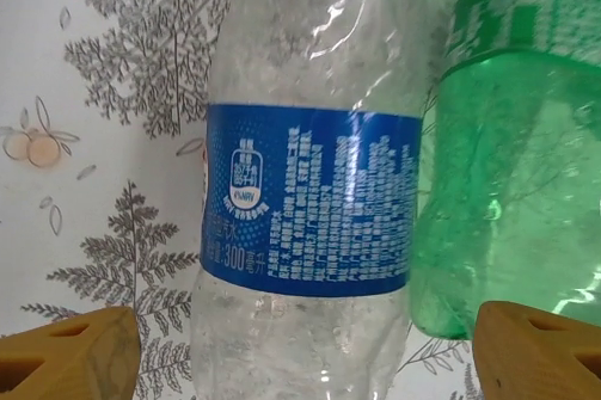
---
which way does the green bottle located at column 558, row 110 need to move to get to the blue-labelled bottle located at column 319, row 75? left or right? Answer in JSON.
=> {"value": "left"}
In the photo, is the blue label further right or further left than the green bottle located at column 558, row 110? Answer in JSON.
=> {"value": "left"}
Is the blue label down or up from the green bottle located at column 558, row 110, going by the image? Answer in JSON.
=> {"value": "down"}
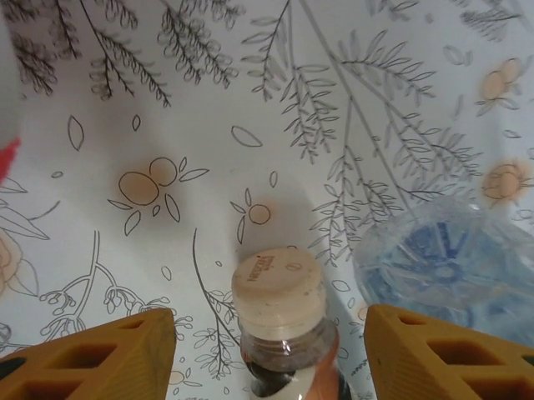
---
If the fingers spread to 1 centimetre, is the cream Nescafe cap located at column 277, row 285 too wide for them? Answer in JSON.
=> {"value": true}
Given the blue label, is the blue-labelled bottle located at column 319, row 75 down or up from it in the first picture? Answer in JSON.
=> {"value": "up"}
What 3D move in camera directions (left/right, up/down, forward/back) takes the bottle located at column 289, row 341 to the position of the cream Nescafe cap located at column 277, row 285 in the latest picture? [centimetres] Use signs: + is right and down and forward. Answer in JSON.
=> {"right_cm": -0.4, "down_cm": -1.8, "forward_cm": -0.1}
